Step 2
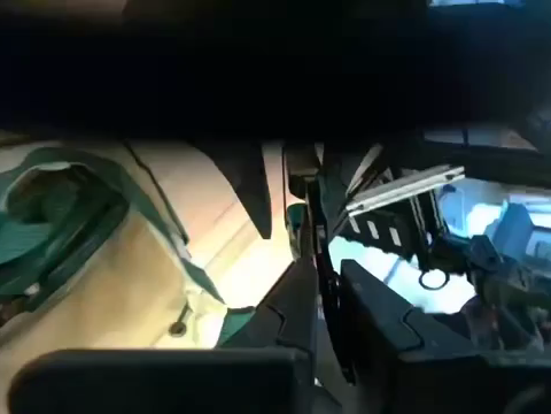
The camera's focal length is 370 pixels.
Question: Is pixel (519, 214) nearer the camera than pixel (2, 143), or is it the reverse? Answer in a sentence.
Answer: The nearer one is pixel (2, 143).

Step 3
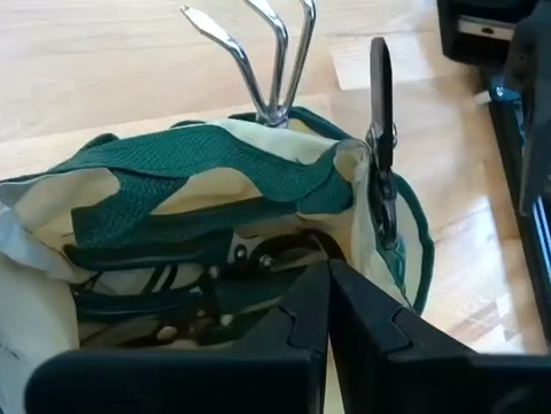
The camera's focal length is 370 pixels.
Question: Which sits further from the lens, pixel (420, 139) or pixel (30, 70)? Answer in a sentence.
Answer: I think pixel (420, 139).

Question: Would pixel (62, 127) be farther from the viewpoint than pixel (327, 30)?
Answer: No.

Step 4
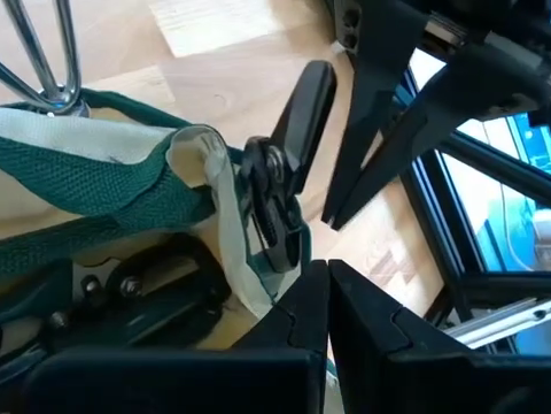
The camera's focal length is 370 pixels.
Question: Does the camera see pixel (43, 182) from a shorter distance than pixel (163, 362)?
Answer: No.

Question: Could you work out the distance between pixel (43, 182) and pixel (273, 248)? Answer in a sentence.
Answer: I get 7.6 cm.

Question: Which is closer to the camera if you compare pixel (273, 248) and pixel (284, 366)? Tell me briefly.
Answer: Pixel (284, 366), I think.

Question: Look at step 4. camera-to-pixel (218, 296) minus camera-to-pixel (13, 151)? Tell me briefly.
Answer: Roughly 11.2 cm.

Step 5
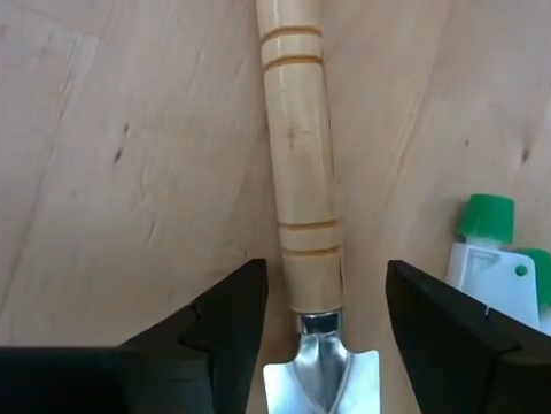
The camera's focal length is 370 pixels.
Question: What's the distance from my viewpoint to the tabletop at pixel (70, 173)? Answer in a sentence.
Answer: It's roughly 9.7 cm from the lens.

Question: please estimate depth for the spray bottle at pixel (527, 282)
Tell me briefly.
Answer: 10.9 cm or so.

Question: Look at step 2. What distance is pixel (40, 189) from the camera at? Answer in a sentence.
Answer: It's 15.0 cm away.

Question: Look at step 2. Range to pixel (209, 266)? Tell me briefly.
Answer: Close to 36.0 cm.

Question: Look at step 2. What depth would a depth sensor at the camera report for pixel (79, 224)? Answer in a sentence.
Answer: It's 25.2 cm away.

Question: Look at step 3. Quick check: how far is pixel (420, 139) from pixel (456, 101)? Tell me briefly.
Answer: Around 7.1 cm, point to point.

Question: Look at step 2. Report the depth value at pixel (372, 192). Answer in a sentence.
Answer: It's 48.4 cm away.

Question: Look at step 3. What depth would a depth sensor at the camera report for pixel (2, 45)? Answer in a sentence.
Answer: I'd estimate 21.7 cm.

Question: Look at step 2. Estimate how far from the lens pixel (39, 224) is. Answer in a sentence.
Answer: Pixel (39, 224) sits about 14.0 cm away.

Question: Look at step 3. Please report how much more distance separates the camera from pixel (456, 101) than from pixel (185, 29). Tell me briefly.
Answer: About 11.5 cm further away.

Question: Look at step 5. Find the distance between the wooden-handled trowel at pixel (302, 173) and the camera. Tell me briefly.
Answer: Depth: 9.7 cm.

